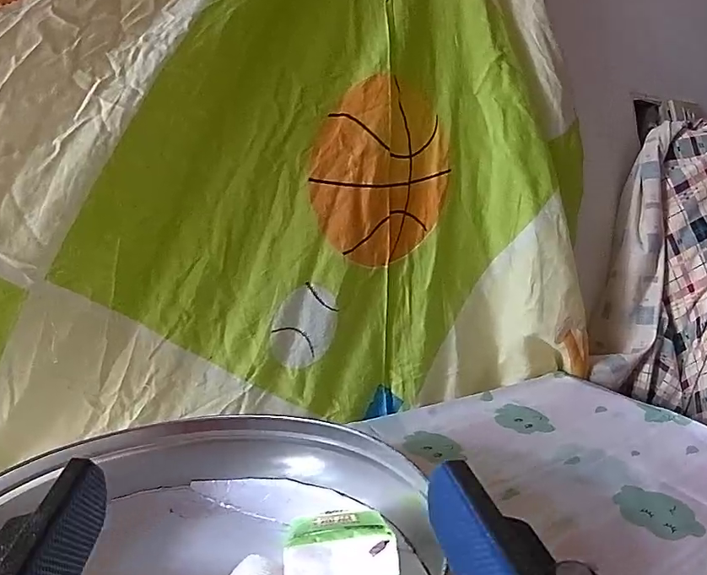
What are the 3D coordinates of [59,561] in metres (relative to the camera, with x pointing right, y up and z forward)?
(-0.052, -0.050, 0.073)

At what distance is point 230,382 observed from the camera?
422 mm

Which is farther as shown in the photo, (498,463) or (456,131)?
(456,131)

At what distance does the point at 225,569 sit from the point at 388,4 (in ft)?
1.51

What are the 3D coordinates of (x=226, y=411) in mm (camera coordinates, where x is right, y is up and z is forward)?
(-107, -106, 423)

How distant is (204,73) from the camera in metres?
0.37

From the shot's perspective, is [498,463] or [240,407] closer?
[498,463]

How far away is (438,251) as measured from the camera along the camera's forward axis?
0.47 meters

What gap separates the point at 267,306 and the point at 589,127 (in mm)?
423

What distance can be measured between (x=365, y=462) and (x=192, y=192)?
0.810 feet

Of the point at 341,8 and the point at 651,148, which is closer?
the point at 341,8

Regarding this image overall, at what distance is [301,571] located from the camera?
20.4cm

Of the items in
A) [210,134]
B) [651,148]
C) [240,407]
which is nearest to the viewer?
[210,134]

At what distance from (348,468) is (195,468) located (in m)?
0.11

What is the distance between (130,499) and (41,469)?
69 millimetres

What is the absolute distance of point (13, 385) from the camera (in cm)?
35.1

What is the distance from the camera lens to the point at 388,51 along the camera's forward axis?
1.387ft

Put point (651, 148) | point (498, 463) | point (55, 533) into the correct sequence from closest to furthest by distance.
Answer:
point (55, 533) < point (498, 463) < point (651, 148)

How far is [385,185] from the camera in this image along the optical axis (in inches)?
17.36

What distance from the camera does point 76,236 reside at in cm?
35.0

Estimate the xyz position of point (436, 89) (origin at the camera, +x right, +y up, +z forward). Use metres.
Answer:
(0.081, 0.181, 0.448)

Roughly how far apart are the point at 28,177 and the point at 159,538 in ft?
0.90

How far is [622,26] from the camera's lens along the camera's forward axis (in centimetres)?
56.3
